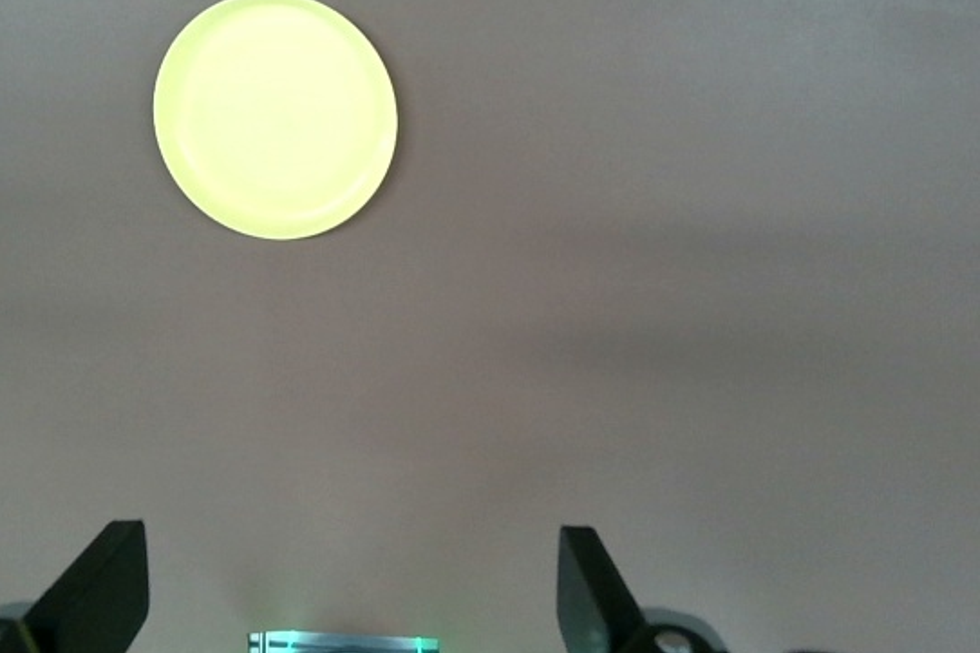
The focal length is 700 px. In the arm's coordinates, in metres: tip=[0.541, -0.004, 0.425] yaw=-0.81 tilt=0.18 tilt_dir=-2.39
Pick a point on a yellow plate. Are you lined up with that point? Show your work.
Yellow plate: pixel (275, 105)
Going straight down, the gripper lands at: (387, 209)
Gap right in the picture ≈ -0.085 m
Gap up in the picture ≈ 0.083 m
Picture right, in the arm's axes = (cos(yaw), sin(yaw)) = (cos(-0.81), sin(-0.81)) = (0.689, -0.724)
Picture up, in the arm's axes = (-sin(yaw), cos(yaw)) = (0.724, 0.689)
Move = gap right * picture right + gap up * picture up = -0.085 * (0.689, -0.724) + 0.083 * (0.724, 0.689) = (0.002, 0.119) m
New position = tip + move = (0.541, -0.004) + (0.002, 0.119) = (0.543, 0.115) m
Distance to move = sqrt(0.002^2 + 0.119^2) = 0.119 m
Lined up (within 0.02 m)? 0.119 >= 0.02, so no
